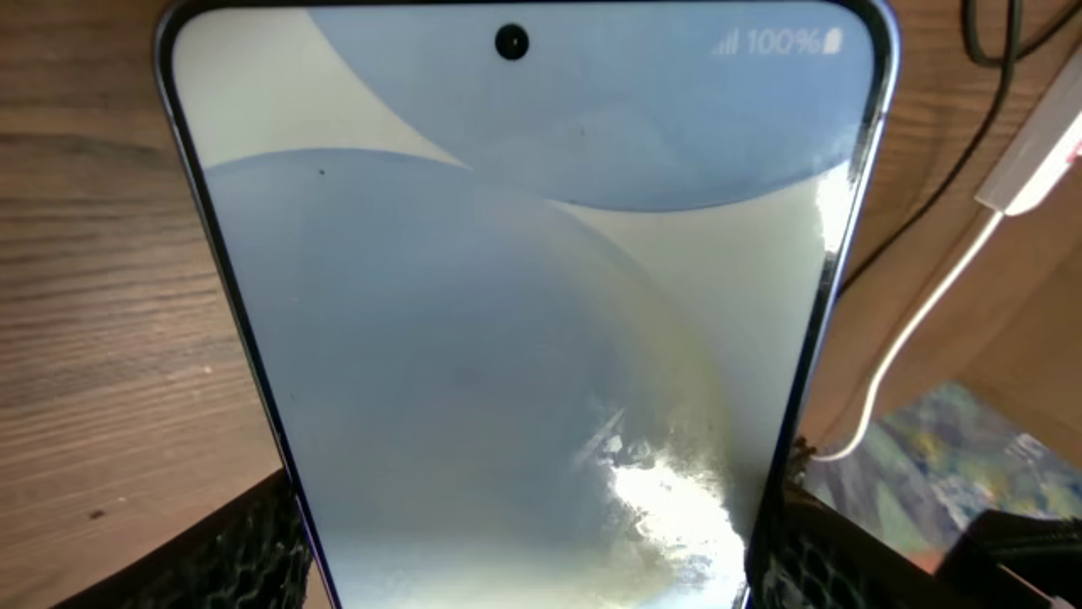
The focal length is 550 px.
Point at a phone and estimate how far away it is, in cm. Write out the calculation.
Position in the image: (528, 188)
Edges: (230, 303), (829, 303)
Apparent size = 829 − 230 = 599 px
Real size ≈ 7.7 cm
Depth = focal length × real size / apparent size = 550 × 7.7 / 599 = 7.1 cm
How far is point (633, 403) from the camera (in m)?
0.079
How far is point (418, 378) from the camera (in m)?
0.078
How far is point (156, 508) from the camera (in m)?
0.199
